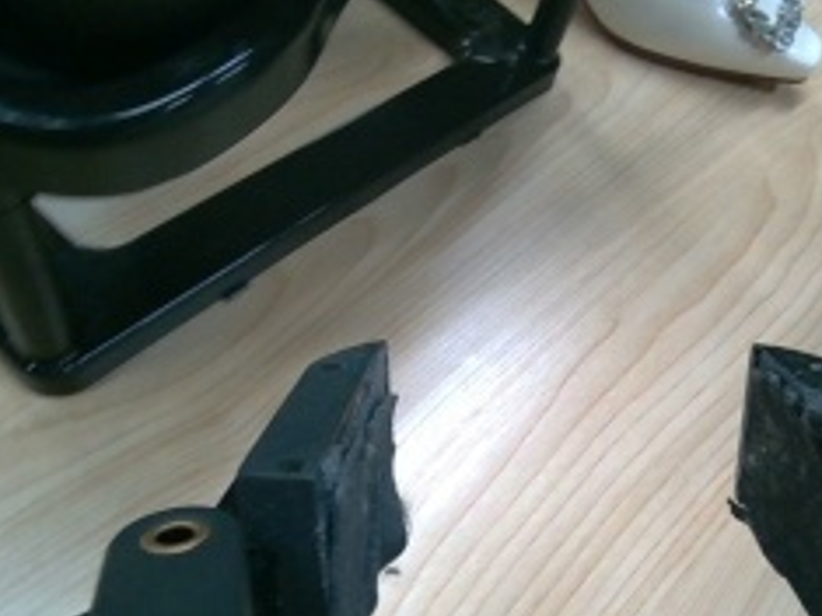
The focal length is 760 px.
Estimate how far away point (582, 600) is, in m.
0.244
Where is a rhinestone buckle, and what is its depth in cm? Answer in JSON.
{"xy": [767, 26], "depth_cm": 37.6}
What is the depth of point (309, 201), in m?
0.273
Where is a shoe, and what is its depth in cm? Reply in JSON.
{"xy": [718, 22], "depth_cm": 37.3}
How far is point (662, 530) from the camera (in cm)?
26.6
